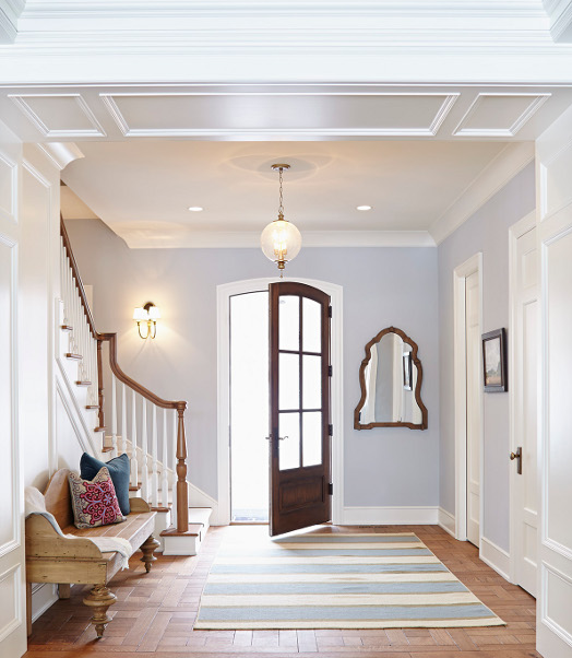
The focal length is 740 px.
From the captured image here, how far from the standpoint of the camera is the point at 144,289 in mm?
7559

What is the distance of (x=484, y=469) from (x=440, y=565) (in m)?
0.80

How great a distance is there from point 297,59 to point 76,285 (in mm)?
3017

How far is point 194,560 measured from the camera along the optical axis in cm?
575

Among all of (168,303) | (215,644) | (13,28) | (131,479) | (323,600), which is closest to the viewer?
(13,28)

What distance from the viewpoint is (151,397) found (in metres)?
6.32

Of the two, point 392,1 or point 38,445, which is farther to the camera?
point 38,445

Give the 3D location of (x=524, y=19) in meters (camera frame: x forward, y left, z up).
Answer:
(3.14, -1.00, 1.30)

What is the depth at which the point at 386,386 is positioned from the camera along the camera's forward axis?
7.45 meters

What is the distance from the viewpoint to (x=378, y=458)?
24.4 feet

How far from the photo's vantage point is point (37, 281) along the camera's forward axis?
14.8 feet

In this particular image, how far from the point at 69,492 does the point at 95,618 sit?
3.61 feet

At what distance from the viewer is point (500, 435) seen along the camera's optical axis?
5.22 metres

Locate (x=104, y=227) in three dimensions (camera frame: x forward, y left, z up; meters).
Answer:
(7.65, 1.88, 1.05)

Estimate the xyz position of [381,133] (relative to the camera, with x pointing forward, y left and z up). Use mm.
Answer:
(3670, -472, 963)

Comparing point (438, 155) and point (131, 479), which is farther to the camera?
point (131, 479)

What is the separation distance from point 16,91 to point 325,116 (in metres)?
1.38

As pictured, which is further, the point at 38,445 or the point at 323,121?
the point at 38,445

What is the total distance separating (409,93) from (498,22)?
1.51ft

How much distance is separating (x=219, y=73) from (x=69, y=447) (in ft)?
9.76

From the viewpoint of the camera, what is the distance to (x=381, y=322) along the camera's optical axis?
7.55m

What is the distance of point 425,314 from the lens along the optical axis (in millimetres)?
7554

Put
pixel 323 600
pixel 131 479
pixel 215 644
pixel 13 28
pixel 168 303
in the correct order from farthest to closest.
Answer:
1. pixel 168 303
2. pixel 131 479
3. pixel 323 600
4. pixel 215 644
5. pixel 13 28
